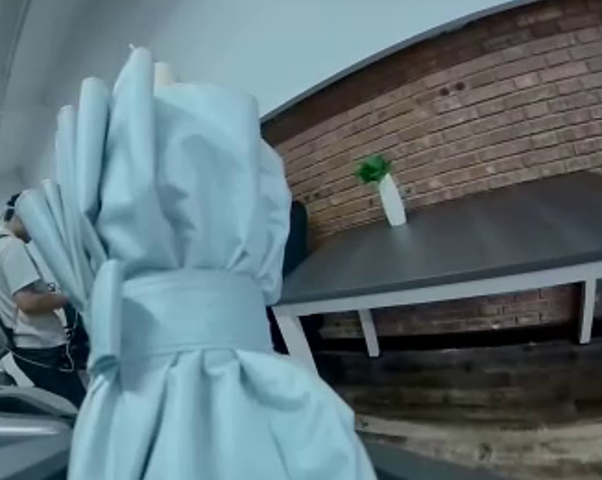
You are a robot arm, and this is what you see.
Query: how far apart the spot at (205, 266) and the spot at (349, 192)
Answer in cm. A rough figure will do.
Result: 145 cm.
Query: Depth to the cloth at (189, 383), please. Answer in cm. A rough figure will do.
Result: 7 cm.
